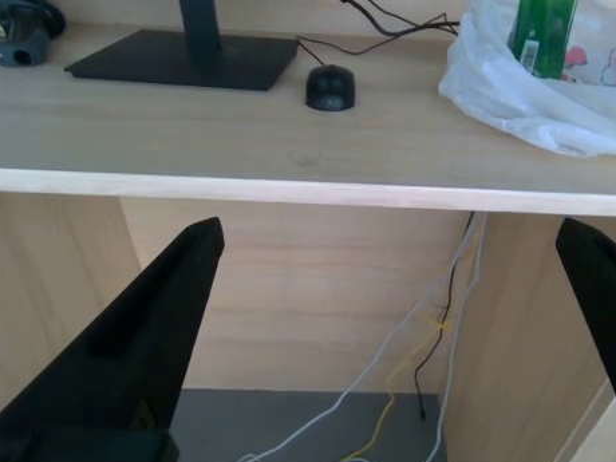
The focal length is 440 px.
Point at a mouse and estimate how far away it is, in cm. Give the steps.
Position in the image: (330, 89)
Edges: (307, 88), (355, 88)
Size in the image = 355 − 307 = 48 px
Actual size ≈ 4.8 cm
Depth = focal length × actual size / size in the image = 440 × 4.8 / 48 = 44.0 cm
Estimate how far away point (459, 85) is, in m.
0.421
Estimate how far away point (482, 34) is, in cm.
41.9
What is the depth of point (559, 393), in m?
0.581
